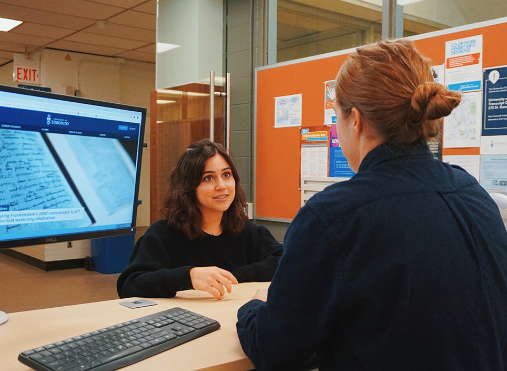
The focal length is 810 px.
* **measured depth of the woman with dark curly hair:** 2.73 metres
* **3D dist the spot at [253, 41] to the black sweater seen at [184, 253]:** 2.05 metres
* **camera-to-black sweater distance:** 2.71 metres
* **range offset the spot at [253, 41] behind the spot at [80, 220]:** 2.27 metres
* **the blue flyer seen at [337, 157] z distance from camera:** 3.97 metres
